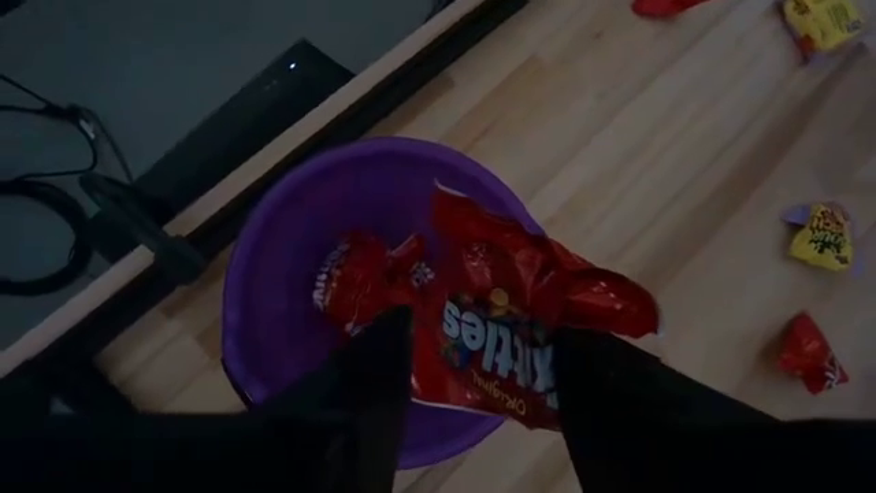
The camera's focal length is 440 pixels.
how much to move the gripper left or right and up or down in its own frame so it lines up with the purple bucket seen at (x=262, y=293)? It's 105 millimetres to the left and 46 millimetres down.
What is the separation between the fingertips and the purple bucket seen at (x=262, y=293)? Looks like 163 millimetres.
